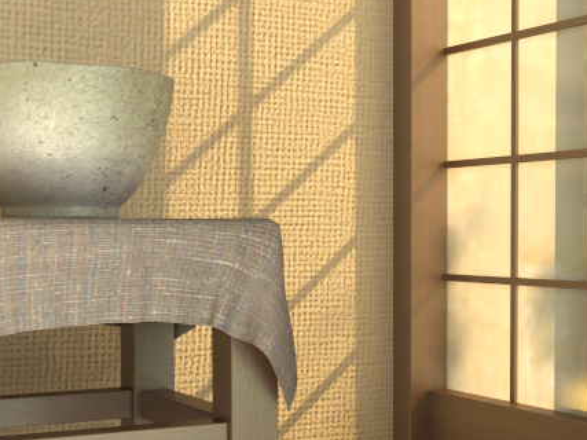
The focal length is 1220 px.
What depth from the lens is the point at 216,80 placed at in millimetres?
2540

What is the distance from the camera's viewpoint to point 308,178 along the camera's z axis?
8.63ft

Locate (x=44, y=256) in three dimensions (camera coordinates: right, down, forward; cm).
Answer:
(-34, 5, 170)

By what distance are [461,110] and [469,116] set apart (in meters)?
0.04

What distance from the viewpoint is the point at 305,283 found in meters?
2.63

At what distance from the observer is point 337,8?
2667mm

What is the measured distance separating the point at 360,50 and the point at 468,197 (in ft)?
1.32

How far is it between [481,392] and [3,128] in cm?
122

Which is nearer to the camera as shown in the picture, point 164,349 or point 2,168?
point 2,168

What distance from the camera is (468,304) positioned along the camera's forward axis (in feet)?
8.60

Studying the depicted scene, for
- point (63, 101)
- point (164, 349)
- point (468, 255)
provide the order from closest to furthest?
point (63, 101) → point (164, 349) → point (468, 255)

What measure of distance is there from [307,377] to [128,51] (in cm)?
78

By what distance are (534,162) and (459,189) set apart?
0.88 ft

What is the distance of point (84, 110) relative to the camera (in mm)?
1823

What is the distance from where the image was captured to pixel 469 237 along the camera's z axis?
2.62m

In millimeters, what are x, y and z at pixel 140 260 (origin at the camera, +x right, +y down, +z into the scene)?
(-216, 59, 1759)

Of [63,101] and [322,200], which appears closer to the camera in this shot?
[63,101]

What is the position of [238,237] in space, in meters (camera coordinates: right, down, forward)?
(-0.08, 0.03, 1.83)

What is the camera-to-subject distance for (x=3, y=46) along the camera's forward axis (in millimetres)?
2349

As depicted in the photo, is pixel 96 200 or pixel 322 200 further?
pixel 322 200

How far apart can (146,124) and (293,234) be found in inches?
30.3

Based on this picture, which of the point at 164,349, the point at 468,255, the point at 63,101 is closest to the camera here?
the point at 63,101

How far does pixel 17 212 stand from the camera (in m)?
1.91
